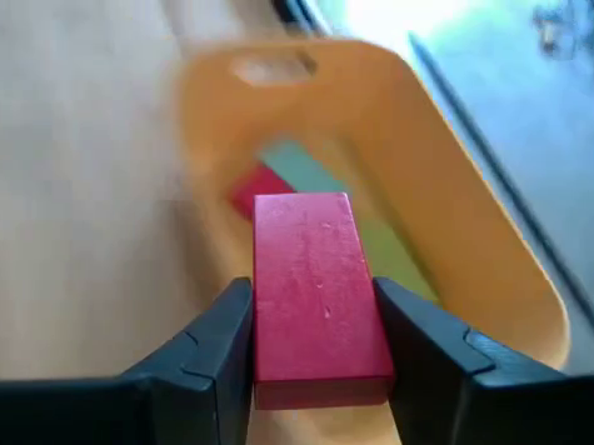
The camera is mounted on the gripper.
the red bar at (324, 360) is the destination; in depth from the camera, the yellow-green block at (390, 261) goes closer
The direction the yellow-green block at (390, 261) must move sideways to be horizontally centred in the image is left.
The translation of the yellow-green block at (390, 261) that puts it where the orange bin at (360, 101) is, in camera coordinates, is 1 cm to the left, 10 cm up and 2 cm forward.
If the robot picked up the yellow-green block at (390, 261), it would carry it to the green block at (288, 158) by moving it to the left in the frame.
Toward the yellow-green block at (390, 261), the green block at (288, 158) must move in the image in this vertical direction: down.
